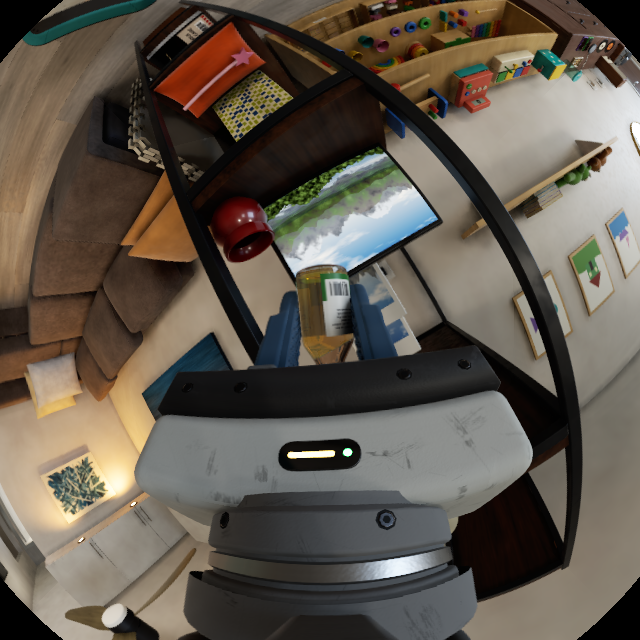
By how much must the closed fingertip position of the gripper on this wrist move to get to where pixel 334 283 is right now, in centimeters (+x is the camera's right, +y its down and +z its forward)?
(0.5, -0.7, -2.7)

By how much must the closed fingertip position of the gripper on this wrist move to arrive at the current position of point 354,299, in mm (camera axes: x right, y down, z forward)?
(16, 1, -24)

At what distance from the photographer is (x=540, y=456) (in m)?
0.15

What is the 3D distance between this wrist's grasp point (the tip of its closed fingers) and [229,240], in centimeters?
15.0

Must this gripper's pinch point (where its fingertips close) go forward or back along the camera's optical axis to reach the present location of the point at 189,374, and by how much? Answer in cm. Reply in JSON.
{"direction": "back", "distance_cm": 8.3}

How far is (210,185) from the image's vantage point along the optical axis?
231 millimetres

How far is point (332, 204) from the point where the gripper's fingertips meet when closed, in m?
0.19

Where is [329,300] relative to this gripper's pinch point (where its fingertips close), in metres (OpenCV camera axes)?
(0.002, 0.002, -0.028)

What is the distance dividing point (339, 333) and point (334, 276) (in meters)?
0.03

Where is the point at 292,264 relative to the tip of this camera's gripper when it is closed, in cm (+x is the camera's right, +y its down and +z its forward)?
(-3.7, -5.6, 13.6)

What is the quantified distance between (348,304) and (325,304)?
0.050 feet

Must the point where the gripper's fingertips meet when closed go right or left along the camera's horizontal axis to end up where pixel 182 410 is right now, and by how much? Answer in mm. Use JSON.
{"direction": "left", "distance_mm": 47}

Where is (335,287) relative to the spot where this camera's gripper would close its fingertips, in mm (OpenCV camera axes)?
(5, -5, -27)

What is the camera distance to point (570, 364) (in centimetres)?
13.8

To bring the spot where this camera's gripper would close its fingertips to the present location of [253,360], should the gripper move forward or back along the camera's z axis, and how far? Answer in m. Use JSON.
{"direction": "forward", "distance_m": 0.068}

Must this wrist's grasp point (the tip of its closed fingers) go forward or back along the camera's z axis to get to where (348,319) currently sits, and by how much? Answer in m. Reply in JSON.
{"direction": "back", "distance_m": 0.023}

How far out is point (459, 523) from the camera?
16.92 inches

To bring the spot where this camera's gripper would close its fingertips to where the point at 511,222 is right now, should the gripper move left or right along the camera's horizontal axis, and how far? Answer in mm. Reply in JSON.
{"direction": "right", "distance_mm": 151}

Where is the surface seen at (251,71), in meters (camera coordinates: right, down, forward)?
(-0.158, -0.573, 0.347)
